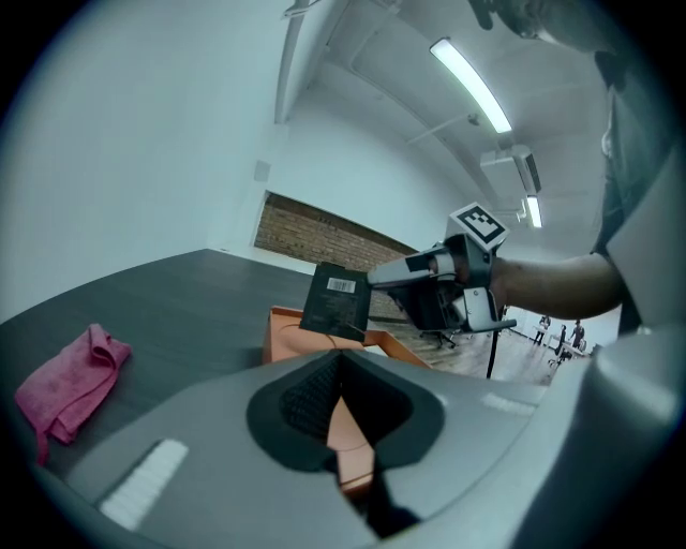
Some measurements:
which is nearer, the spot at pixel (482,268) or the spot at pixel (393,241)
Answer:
the spot at pixel (482,268)
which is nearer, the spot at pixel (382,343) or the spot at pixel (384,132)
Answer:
the spot at pixel (382,343)
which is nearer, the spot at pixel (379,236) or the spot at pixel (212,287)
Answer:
the spot at pixel (212,287)
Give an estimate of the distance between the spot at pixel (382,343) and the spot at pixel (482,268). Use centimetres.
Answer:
27 centimeters
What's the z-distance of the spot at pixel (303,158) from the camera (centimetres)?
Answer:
156 centimeters
